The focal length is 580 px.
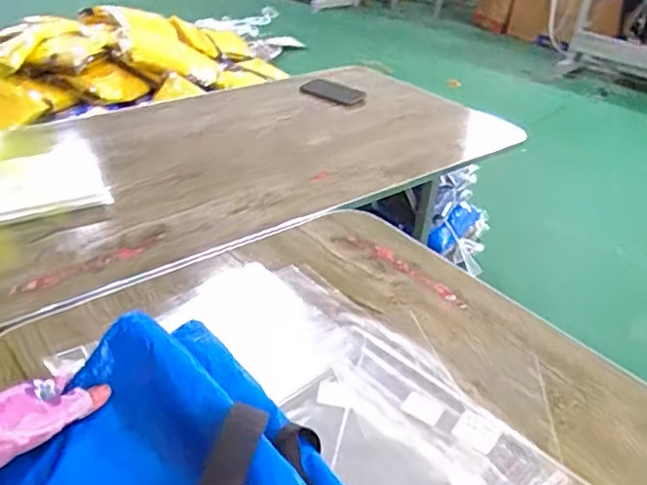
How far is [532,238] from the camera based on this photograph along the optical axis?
171.0 centimetres

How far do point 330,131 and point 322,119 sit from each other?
0.072 m

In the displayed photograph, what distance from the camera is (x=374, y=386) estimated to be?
641mm

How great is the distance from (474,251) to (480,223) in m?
0.097

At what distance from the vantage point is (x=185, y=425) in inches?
18.71

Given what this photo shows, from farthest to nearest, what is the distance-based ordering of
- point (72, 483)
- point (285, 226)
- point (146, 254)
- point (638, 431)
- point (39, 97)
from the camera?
point (39, 97)
point (285, 226)
point (146, 254)
point (638, 431)
point (72, 483)

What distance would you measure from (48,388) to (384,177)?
734 mm

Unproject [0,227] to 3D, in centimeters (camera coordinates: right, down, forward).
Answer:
(-47.7, -2.2, 85.7)

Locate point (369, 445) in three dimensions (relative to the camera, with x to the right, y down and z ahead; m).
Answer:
(0.046, 0.203, 0.579)

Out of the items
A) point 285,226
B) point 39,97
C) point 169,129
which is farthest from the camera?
point 39,97

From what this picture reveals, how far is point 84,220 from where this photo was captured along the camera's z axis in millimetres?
882

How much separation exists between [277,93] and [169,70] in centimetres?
112.3

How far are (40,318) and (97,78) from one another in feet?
6.106

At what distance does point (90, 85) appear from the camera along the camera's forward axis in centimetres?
229.5

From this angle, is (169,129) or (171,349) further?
(169,129)

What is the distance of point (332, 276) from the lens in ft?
2.689

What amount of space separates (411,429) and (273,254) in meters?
0.353

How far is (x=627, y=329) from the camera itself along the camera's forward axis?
150.6 centimetres

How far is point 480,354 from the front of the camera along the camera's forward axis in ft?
2.298

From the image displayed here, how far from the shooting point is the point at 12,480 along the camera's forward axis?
18.18 inches

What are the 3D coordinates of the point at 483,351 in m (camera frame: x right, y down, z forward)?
(0.195, 0.132, 0.707)

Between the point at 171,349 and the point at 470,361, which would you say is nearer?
the point at 171,349
